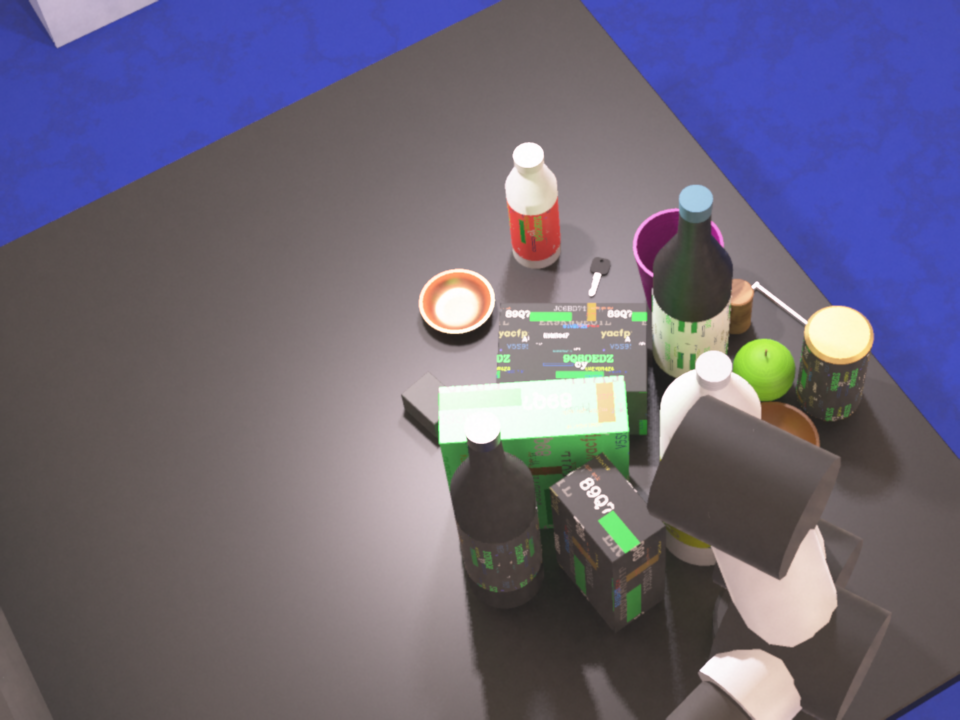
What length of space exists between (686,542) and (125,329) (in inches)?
25.95

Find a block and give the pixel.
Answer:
[424,402]

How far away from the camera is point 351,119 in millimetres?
2084

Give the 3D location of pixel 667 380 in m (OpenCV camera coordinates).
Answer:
(0.192, 0.021, 1.847)

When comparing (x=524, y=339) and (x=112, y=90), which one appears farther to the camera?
(x=112, y=90)

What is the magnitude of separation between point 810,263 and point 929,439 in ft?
3.378

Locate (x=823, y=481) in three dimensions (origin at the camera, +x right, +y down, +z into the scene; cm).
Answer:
(22.7, 8.0, 119.4)

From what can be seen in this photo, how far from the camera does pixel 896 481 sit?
179.7 centimetres

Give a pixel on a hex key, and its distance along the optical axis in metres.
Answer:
(779, 303), 1.907 metres

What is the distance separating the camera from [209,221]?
2.026 meters

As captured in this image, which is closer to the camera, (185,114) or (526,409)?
(526,409)

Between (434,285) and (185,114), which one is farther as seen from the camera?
(185,114)

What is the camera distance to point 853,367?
174.5cm

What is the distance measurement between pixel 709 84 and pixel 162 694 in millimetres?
1643

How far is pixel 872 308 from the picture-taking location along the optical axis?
276.9cm

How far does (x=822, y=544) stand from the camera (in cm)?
150.7

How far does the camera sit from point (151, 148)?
3038 millimetres

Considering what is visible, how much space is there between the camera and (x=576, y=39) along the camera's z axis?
211.8cm

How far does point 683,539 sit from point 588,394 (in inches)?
7.33
